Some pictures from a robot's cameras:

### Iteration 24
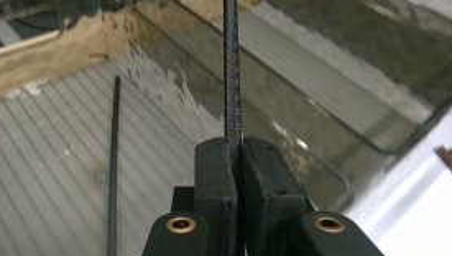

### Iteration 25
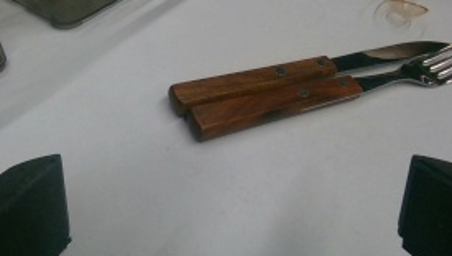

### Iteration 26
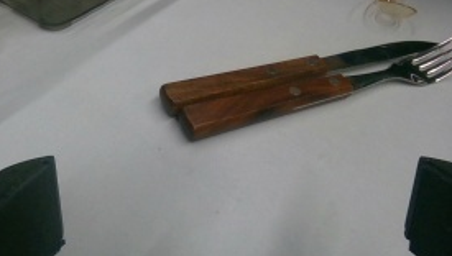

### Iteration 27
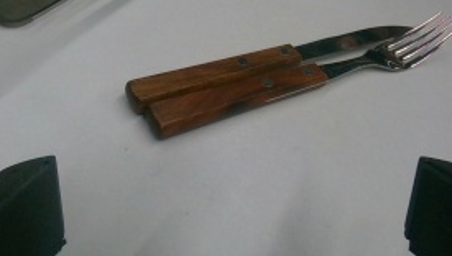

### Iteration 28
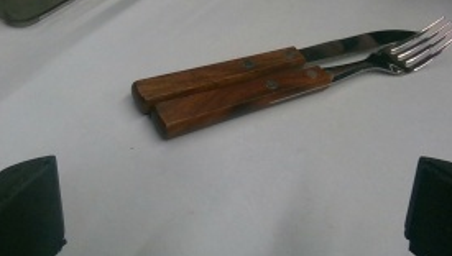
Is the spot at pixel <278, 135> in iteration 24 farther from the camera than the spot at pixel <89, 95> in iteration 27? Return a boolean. true
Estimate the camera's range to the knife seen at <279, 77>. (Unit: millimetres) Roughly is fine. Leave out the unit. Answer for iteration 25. 193

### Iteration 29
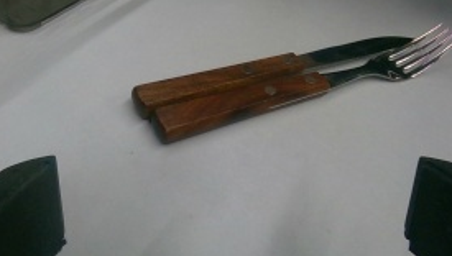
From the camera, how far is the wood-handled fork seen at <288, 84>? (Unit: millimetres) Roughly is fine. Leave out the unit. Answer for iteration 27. 183
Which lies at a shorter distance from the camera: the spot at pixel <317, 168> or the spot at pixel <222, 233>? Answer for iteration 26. spot at pixel <222, 233>
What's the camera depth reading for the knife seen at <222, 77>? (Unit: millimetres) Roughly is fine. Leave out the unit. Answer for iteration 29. 183
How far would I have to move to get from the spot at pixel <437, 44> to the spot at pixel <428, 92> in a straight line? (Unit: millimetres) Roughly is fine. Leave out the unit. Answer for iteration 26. 46
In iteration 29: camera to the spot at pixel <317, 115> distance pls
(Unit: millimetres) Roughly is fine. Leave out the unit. 194
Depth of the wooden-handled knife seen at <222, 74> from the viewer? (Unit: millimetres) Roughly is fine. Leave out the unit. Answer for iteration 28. 180
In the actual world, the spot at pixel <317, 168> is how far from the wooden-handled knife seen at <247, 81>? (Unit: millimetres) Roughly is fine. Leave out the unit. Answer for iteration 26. 56
